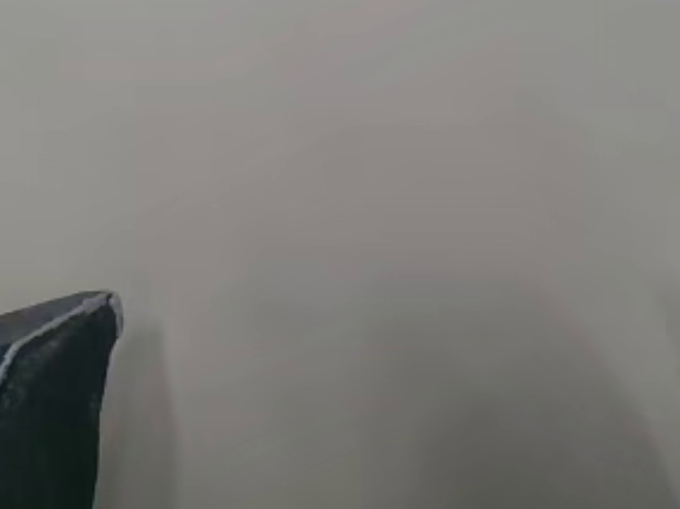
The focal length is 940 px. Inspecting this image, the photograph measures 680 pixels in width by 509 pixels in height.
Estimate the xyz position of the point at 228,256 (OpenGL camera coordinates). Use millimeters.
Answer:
(-14, 0, -124)

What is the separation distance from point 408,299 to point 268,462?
1.16 inches

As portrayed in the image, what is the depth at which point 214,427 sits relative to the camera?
107 millimetres

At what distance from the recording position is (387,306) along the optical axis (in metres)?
0.120

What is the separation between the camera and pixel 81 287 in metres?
0.118

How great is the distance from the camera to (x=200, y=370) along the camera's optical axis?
0.112 m

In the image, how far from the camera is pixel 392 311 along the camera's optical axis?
120 mm

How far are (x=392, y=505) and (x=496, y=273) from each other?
38 millimetres

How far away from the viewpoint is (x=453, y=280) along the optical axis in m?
0.124

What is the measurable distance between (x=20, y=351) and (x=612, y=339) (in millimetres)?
74

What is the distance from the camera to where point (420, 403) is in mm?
110

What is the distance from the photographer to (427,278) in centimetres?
12.4

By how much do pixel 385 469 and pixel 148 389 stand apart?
0.029 metres

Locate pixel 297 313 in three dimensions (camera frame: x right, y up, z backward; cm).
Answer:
(-0.5, -0.7, -11.9)

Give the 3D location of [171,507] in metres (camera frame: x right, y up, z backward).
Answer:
(-0.018, -0.027, -0.100)

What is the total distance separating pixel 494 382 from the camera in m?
0.113
